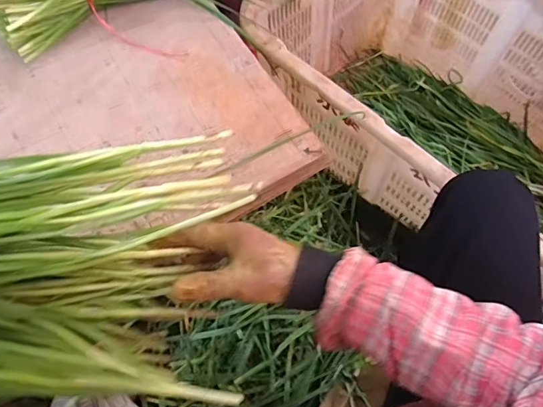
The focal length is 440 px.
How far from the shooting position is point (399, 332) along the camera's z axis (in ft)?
1.17

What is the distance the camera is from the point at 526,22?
0.78 metres

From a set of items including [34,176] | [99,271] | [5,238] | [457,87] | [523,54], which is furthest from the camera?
[457,87]

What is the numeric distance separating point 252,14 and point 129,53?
20.9 cm

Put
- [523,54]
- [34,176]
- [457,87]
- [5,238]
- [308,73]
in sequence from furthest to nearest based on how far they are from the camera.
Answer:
[457,87], [523,54], [308,73], [34,176], [5,238]

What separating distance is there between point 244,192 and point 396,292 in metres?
0.15

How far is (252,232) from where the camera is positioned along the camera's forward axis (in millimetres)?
382

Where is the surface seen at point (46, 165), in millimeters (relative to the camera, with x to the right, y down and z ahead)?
(-159, -28, 333)

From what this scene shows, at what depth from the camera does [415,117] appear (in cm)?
94.0

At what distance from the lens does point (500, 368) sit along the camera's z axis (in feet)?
1.06

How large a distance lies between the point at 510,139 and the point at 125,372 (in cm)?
86.5

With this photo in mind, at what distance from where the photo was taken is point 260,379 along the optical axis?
604 mm

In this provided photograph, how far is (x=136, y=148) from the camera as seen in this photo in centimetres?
35.5

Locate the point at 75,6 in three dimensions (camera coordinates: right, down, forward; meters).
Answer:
(-0.256, -0.263, 0.605)

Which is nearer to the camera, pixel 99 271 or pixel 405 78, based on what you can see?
pixel 99 271

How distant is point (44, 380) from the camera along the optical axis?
31.1cm

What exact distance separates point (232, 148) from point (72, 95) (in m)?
0.22

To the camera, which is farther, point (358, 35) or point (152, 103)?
point (358, 35)

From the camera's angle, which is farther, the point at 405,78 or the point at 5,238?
the point at 405,78

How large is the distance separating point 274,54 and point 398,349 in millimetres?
470

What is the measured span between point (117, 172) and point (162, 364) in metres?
0.21

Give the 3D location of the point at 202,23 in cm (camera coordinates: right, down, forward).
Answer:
(-9.6, -26.0, 63.7)

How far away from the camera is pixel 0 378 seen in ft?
0.98
